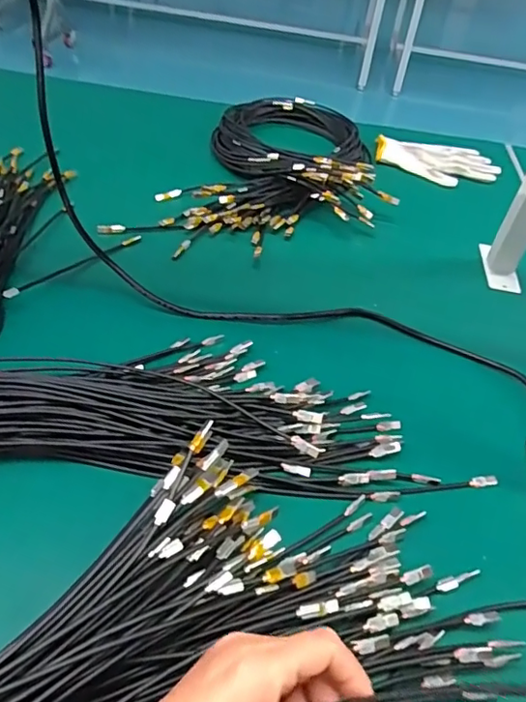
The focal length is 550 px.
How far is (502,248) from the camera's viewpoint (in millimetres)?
688

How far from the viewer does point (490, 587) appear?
0.403 m

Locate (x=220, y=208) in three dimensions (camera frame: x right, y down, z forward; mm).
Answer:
(-56, -190, 739)

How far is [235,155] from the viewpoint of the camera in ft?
2.821

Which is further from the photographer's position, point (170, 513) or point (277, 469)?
point (277, 469)

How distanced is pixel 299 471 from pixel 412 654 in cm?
15.3

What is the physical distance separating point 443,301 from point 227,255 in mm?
275

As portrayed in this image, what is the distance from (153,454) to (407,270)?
428mm

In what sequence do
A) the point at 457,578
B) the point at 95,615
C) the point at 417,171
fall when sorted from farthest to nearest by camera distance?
the point at 417,171, the point at 457,578, the point at 95,615

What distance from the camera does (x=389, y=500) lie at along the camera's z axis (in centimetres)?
45.0

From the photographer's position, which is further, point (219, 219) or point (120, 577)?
point (219, 219)

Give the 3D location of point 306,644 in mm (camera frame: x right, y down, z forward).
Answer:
(20, 136, 256)

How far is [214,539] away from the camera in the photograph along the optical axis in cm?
37.4

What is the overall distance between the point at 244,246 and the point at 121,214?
45.2 centimetres

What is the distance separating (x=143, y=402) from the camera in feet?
1.580

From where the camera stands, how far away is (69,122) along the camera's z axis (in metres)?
0.907

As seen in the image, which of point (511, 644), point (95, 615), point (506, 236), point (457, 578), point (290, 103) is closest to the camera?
point (95, 615)

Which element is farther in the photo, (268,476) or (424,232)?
(424,232)

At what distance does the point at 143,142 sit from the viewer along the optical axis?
1.064 m

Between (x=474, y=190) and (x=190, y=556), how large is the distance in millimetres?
746

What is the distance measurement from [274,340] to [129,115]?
664 mm

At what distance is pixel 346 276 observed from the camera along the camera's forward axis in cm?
71.0

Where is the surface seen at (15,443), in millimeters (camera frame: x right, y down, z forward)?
(-196, 73, 440)
